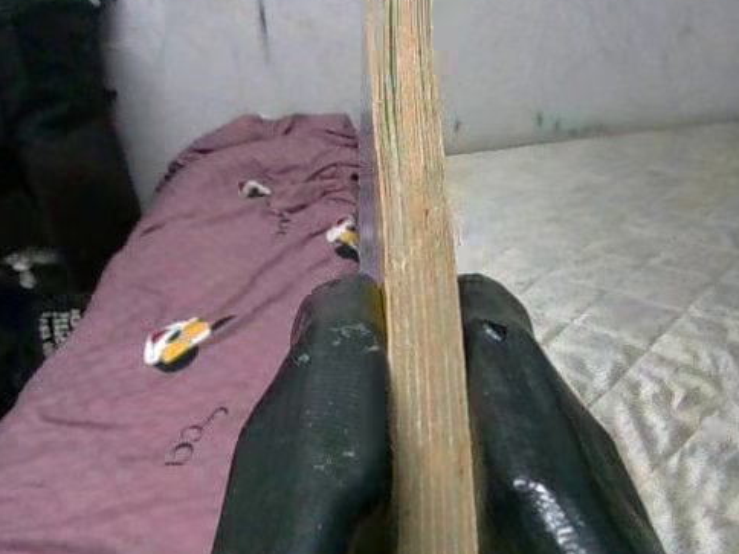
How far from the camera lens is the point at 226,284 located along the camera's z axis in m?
0.944

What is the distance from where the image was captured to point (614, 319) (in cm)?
77.0

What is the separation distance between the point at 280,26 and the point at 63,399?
89.0 centimetres

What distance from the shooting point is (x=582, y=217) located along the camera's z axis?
102.9cm

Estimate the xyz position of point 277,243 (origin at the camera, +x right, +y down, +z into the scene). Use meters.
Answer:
(-0.155, -0.056, 1.033)

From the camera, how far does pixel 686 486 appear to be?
1.779 feet

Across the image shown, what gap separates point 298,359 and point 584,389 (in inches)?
25.67

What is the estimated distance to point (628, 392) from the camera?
65.5cm

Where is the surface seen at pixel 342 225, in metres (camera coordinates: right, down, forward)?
(-0.047, -0.089, 1.064)

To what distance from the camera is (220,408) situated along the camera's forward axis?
697 millimetres

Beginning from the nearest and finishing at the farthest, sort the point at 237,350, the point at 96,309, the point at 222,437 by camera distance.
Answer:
the point at 222,437 < the point at 237,350 < the point at 96,309

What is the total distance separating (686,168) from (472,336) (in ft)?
4.062

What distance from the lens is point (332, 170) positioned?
1.230 metres

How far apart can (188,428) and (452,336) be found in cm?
65.7

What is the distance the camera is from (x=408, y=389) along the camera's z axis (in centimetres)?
7.1

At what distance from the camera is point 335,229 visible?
3.438 feet

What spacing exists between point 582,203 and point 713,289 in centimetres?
32.4

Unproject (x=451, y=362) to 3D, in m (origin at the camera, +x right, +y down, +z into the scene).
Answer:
(0.009, 0.010, 0.072)

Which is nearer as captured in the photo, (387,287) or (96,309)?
(387,287)

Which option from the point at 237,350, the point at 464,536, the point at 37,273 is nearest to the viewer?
the point at 464,536

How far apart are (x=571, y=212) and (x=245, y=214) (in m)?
0.577

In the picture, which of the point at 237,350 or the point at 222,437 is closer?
the point at 222,437
